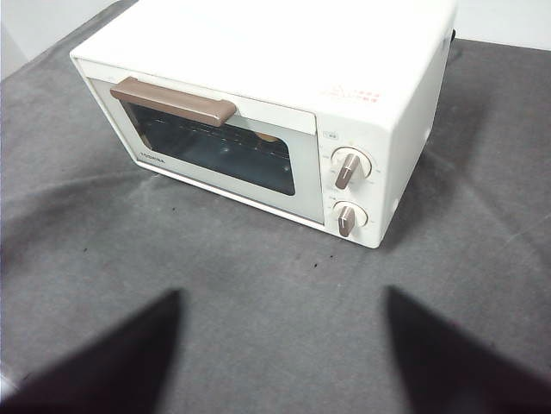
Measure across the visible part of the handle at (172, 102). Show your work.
Real size ~ 2.4 cm
Endpoints: (170, 113), (175, 90)
Apparent size = sqrt((175 - 170)**2 + (113 - 90)**2) = 24 px
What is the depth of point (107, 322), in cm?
44.1
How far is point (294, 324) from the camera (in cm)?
41.4
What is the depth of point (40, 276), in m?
0.493
